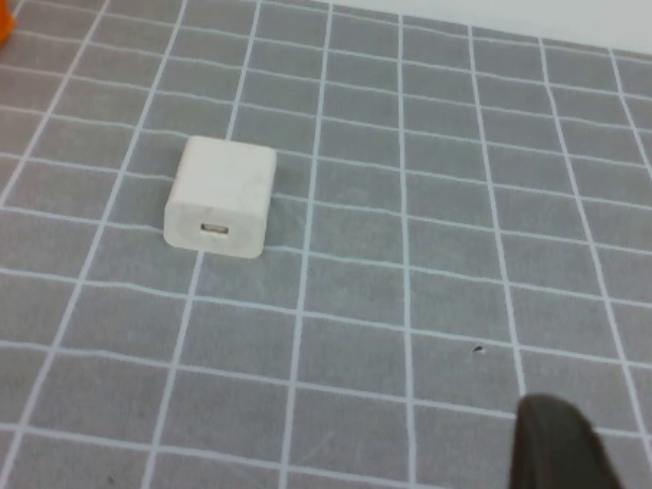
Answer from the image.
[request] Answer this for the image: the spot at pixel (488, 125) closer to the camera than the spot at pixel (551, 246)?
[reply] No.
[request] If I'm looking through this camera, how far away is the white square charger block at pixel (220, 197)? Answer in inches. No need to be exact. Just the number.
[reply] 15
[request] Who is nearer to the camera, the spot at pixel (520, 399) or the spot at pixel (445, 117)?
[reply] spot at pixel (520, 399)
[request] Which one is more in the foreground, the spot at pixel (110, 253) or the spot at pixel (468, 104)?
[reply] spot at pixel (110, 253)
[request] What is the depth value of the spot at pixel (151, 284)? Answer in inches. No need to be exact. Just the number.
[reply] 15
